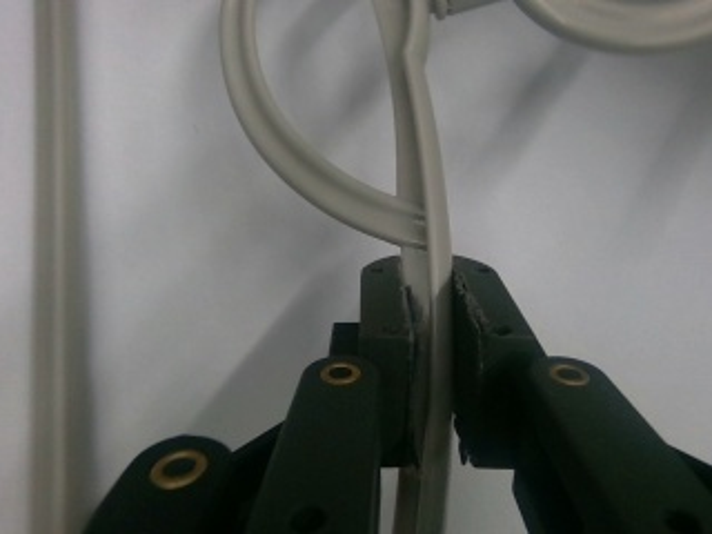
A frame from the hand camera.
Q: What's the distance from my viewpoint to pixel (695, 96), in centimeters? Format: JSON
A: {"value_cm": 17.4}
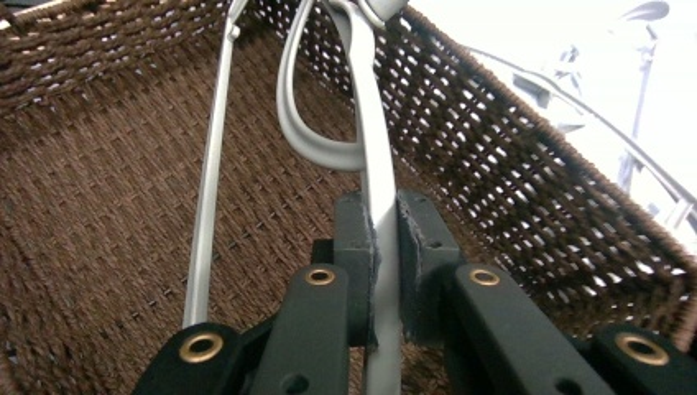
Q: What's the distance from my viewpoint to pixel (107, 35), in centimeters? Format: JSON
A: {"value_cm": 26.8}
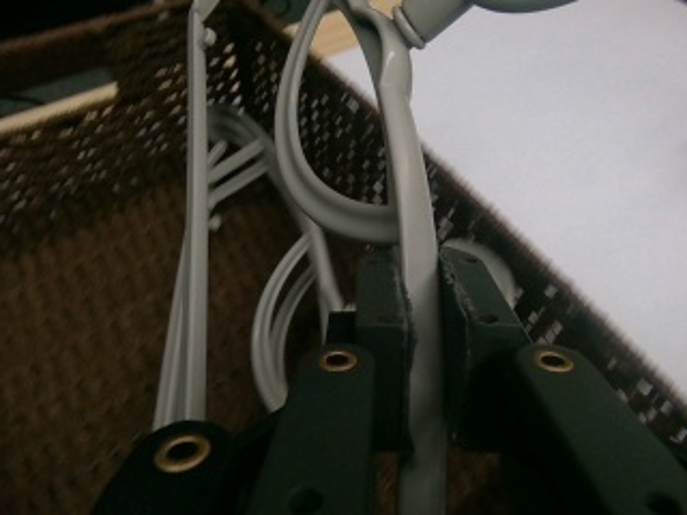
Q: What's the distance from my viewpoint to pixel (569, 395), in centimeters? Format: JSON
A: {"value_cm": 6.2}
